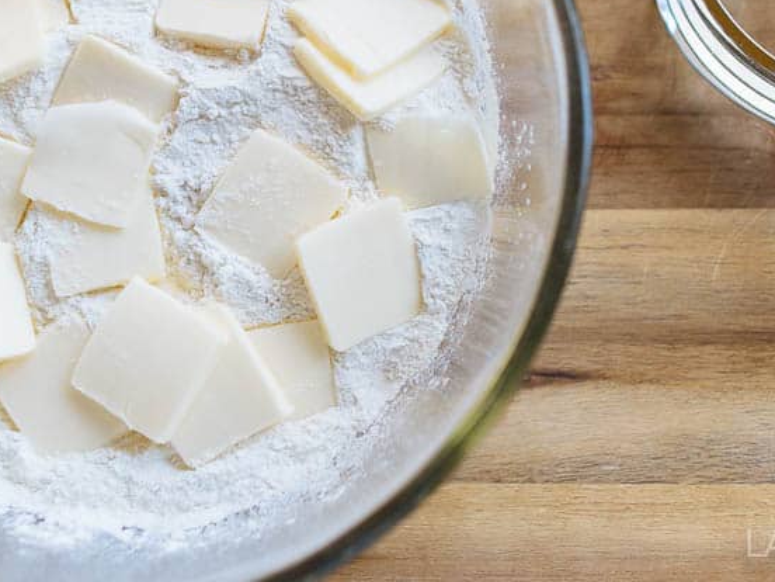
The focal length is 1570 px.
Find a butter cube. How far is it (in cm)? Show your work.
Location: (149, 360)
Opposite edges: (121, 419), (177, 301)
Size in the image = √((177 − 121)² + (419 − 301)²) = 131 px
Real size ≈ 3.6 cm
Depth = focal length × real size ÷ size in the image = 1570 × 3.6 ÷ 131 = 43.1 cm
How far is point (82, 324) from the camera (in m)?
0.45
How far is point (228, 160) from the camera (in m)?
0.45
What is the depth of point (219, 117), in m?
0.45
